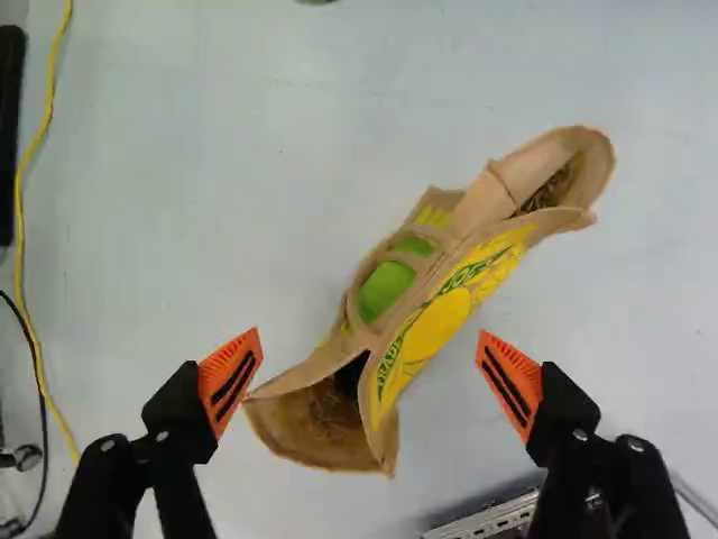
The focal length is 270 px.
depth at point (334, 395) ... 48.5 cm
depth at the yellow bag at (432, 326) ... 44.1 cm
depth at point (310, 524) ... 66.0 cm
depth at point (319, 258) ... 59.8 cm
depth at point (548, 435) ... 11.2 cm
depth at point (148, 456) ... 10.0 cm
